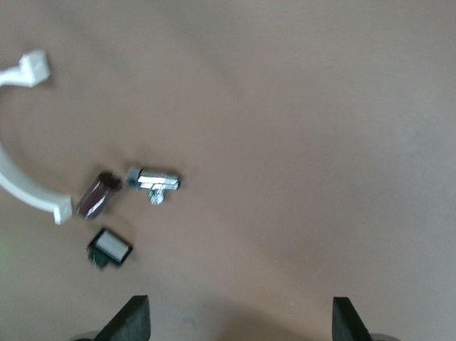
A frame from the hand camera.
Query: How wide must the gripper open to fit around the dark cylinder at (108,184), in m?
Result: 0.024 m wide.
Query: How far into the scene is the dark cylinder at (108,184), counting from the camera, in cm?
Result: 36.1 cm or so.
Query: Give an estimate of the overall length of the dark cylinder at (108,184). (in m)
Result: 0.067 m end to end.
